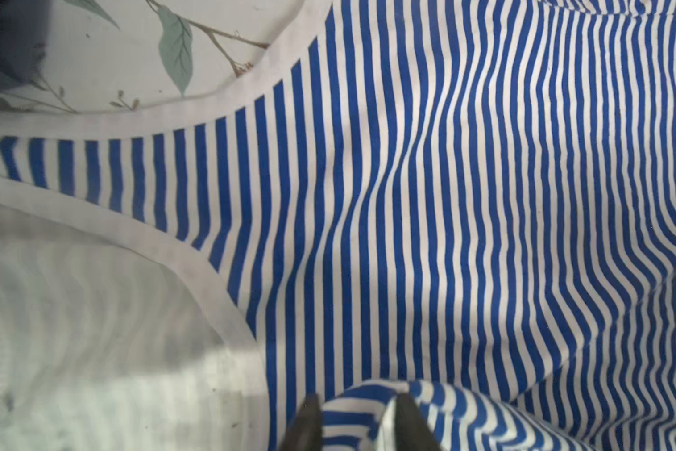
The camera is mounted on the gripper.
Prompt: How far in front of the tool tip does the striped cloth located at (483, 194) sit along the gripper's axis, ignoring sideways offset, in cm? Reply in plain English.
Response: The approach depth from the fingertips to the striped cloth located at (483, 194) is about 9.8 centimeters.

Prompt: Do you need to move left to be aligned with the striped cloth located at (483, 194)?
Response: Nope.

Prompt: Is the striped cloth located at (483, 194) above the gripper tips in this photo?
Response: Yep.

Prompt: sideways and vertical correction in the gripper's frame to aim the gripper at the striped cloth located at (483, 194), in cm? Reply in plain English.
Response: To line the gripper up with the striped cloth located at (483, 194) in its own frame, it should move 6.4 centimeters to the right and 3.4 centimeters up.

